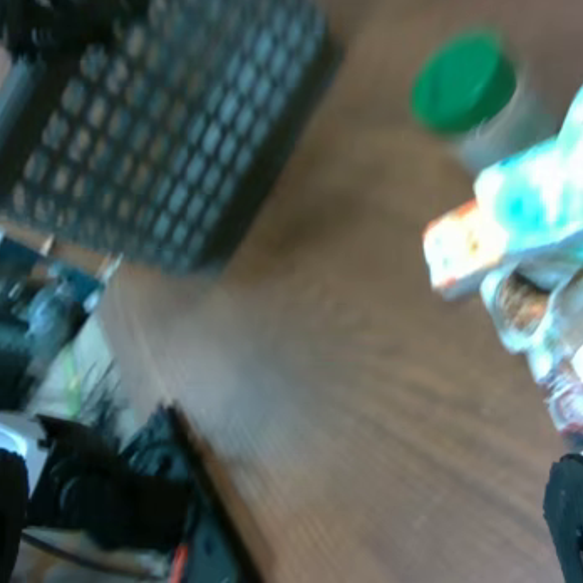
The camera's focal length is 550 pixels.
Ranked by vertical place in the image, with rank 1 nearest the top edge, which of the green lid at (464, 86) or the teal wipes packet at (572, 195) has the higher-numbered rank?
the teal wipes packet

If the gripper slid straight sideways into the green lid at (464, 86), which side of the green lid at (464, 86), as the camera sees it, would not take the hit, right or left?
right

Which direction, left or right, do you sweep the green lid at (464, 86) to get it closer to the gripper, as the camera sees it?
left

